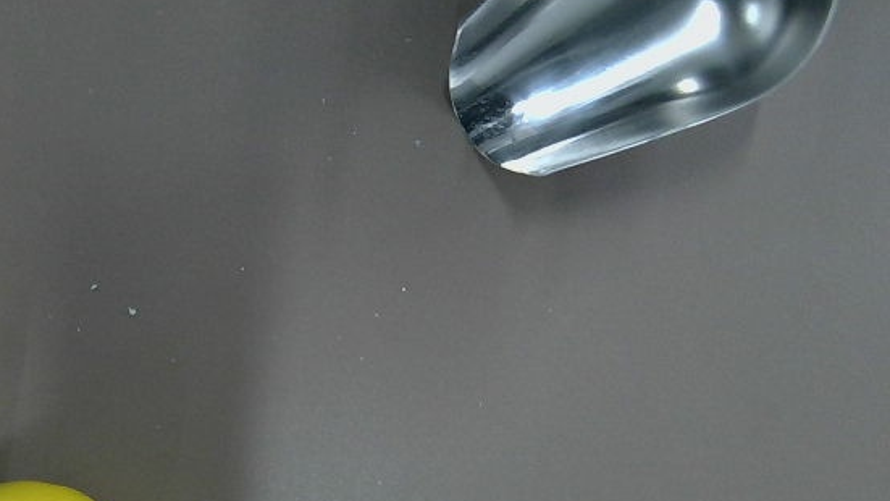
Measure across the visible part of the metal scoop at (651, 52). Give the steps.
True span ≈ 13.7 cm
Edges: (453, 52), (811, 52)
Span in pixels = 811 − 453 = 358 px
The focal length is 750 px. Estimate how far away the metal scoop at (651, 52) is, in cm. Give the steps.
Distance from the camera = focal length × true span / span in pixels = 750 × 13.7 / 358 = 28.7 cm
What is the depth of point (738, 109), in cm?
32.4
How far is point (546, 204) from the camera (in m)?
0.33
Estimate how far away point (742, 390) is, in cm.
33.6
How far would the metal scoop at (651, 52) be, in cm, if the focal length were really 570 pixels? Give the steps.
Distance from the camera = focal length × true span / span in pixels = 570 × 13.7 / 358 = 21.8 cm
